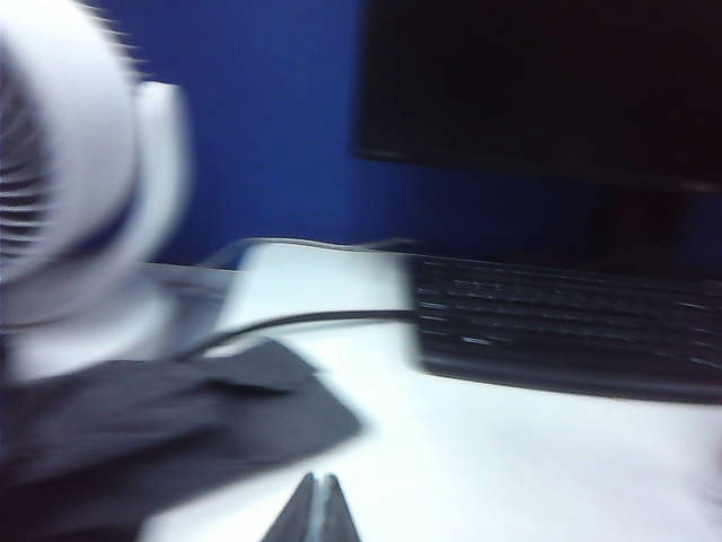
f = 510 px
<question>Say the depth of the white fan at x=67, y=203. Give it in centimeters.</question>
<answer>about 29.6 centimeters</answer>
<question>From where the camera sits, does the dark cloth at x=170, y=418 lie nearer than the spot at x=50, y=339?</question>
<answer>yes</answer>
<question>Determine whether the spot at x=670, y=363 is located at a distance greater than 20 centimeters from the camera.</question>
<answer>yes</answer>
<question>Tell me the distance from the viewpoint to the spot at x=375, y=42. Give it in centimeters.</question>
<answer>about 38.1 centimeters</answer>
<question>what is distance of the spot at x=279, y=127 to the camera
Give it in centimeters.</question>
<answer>about 53.6 centimeters</answer>
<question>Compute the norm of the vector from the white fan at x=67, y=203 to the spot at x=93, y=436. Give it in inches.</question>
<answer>about 5.3 inches</answer>
